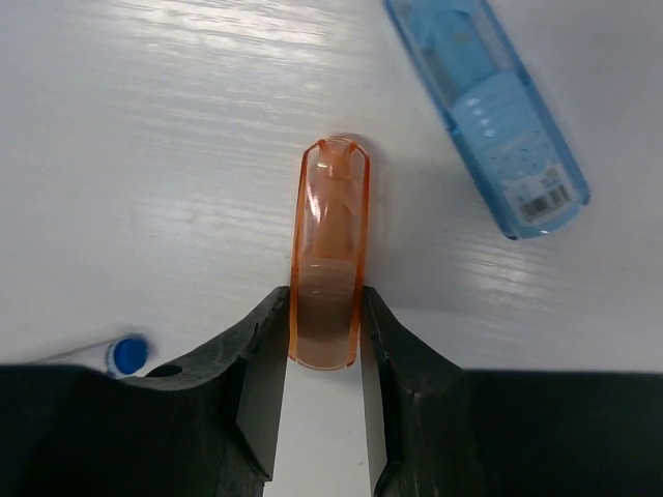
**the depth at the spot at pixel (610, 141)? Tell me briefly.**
Depth: 4.7 inches.

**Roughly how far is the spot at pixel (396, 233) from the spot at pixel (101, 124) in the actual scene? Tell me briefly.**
Around 4.2 inches, point to point.

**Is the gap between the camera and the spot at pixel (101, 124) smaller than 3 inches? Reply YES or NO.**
NO

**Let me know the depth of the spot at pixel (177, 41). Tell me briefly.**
About 4.8 inches.

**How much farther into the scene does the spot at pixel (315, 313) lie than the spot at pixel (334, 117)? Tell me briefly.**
Something like 0.8 inches.

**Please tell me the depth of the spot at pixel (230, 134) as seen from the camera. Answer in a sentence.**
The depth is 5.2 inches.

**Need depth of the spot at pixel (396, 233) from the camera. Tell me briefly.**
5.5 inches, roughly.

